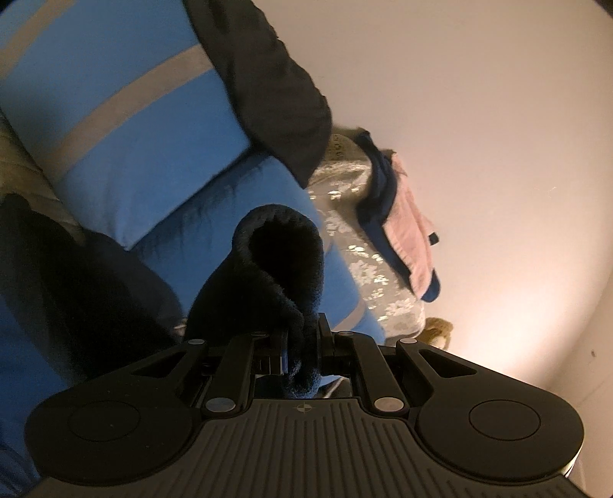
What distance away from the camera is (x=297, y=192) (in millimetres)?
446

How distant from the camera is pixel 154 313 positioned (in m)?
0.40

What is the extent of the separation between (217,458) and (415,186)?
79.8 cm

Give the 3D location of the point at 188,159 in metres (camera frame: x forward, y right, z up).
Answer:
(0.359, -0.164, 0.136)

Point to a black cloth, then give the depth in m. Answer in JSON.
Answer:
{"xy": [268, 77], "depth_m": 0.374}

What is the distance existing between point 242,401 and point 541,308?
1594 millimetres

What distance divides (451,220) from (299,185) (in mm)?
579

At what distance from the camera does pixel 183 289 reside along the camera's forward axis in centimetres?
44.8

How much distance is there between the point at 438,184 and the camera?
72.4 centimetres

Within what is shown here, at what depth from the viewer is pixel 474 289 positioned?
959mm

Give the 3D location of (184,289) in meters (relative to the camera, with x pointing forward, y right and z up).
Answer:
(0.449, -0.203, -0.056)

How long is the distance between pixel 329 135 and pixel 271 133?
0.14 meters

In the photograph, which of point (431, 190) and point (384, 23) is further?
point (431, 190)

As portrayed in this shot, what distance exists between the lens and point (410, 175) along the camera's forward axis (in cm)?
71.4

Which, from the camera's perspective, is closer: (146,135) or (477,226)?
(146,135)

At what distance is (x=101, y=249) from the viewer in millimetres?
341

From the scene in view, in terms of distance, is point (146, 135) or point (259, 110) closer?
point (146, 135)

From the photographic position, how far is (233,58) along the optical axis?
30.5 centimetres

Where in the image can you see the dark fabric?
(77, 284)

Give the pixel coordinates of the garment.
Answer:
(276, 276)
